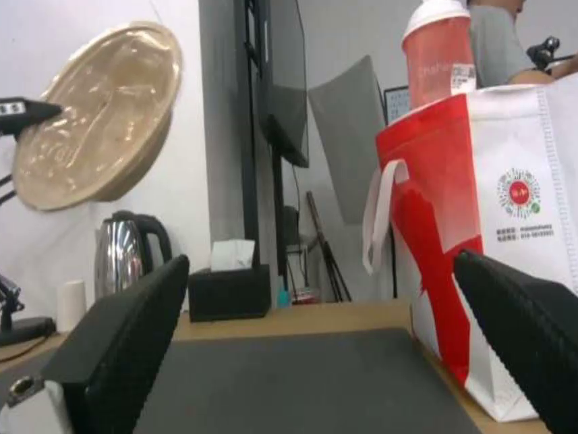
[request] distance camera the surface at (523, 258)
Round it. Say it as you would aloud.
[reply] Thirty-five centimetres
[request] whats closer to the camera the surface at (363, 432) or the surface at (165, 398)
[reply] The surface at (363, 432)
[request] Determine whether the surface at (342, 291) is located at a distance greater than 220 centimetres from the camera. Yes or no?
[reply] Yes
[request] Give me the direct distance from the surface at (342, 291) to the surface at (459, 378). Round it. Say it as you would aloud.
[reply] Two hundred eighty-four centimetres
